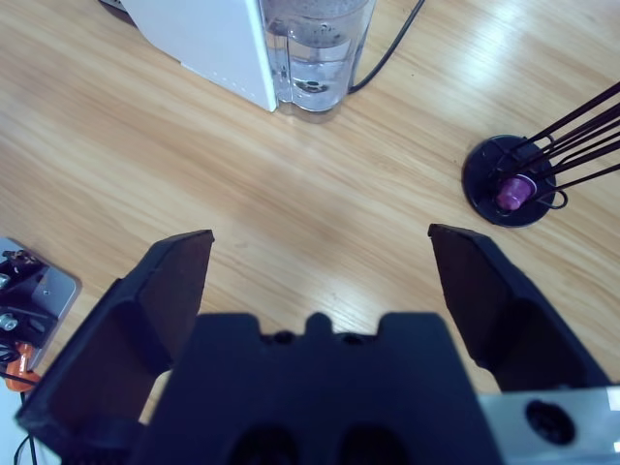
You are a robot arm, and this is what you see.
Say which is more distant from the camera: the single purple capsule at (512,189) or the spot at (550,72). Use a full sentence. Between the single purple capsule at (512,189) and the spot at (550,72), the more distant from the lens is the spot at (550,72).
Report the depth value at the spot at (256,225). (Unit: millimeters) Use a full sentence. The camera depth at the spot at (256,225) is 324 millimetres.
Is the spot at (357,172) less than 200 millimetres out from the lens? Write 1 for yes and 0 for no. 0
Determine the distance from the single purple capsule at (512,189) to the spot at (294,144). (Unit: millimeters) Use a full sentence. A string stretched from the single purple capsule at (512,189) to the spot at (294,144) would measure 240 millimetres.
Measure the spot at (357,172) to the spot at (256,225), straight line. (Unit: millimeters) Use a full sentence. A string stretched from the spot at (357,172) to the spot at (256,225) would measure 132 millimetres.
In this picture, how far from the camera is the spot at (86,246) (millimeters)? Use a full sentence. The camera depth at the spot at (86,246) is 314 millimetres.
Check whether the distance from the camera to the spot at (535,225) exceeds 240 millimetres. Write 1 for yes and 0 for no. 1
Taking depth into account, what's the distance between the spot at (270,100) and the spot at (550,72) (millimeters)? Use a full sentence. The actual distance between the spot at (270,100) and the spot at (550,72) is close to 358 millimetres.
